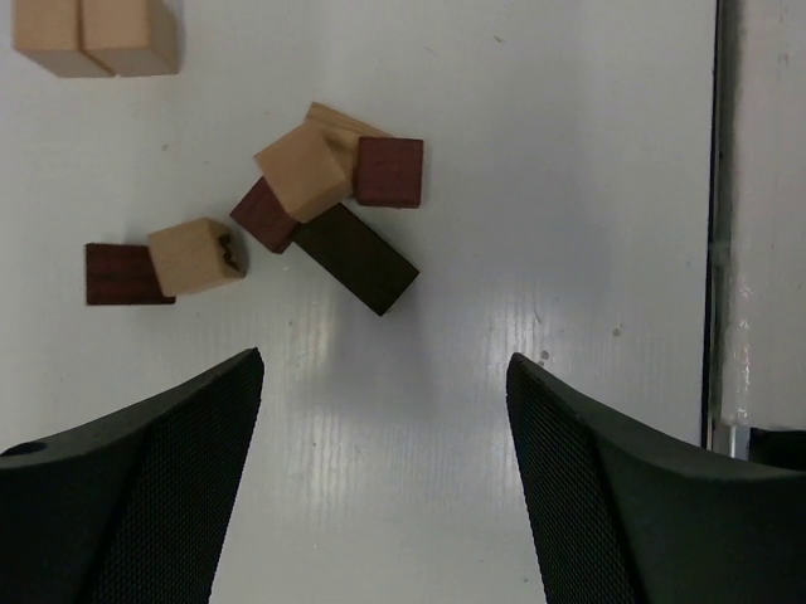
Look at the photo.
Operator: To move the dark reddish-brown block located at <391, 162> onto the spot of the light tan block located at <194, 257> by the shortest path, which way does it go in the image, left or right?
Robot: Left
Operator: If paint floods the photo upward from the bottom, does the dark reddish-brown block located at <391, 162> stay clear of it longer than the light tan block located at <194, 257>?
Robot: Yes
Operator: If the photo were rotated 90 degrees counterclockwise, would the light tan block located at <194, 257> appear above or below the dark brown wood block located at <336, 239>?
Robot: Below
